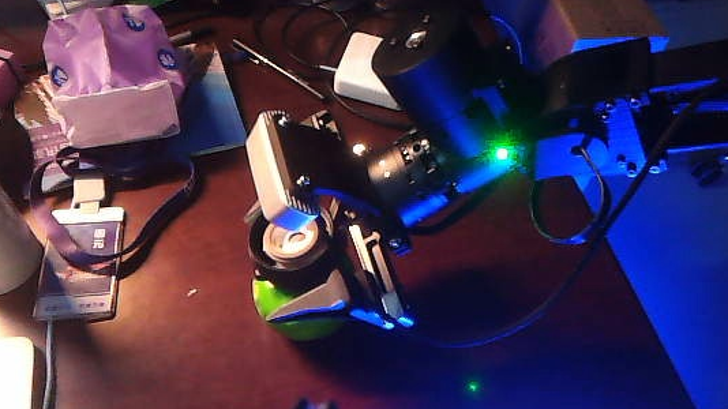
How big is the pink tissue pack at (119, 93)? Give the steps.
True size ≈ 13.8 cm
Edge pixels: (107, 7), (126, 141)
Size in pixels = √((126 − 107)² + (141 − 7)²) = 135 px
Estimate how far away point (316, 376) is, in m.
0.491
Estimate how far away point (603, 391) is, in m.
0.500
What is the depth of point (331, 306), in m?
0.386
